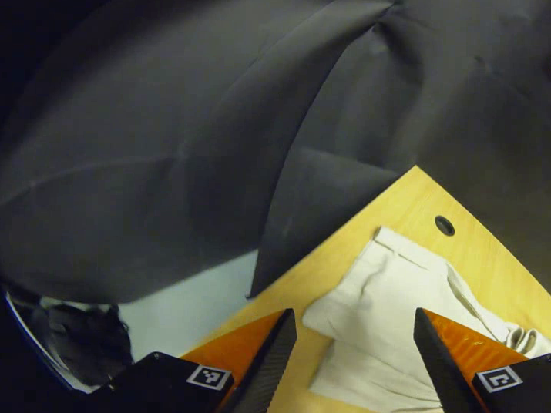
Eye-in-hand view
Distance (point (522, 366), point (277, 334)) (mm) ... 119
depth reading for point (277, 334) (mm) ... 116
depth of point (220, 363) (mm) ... 90
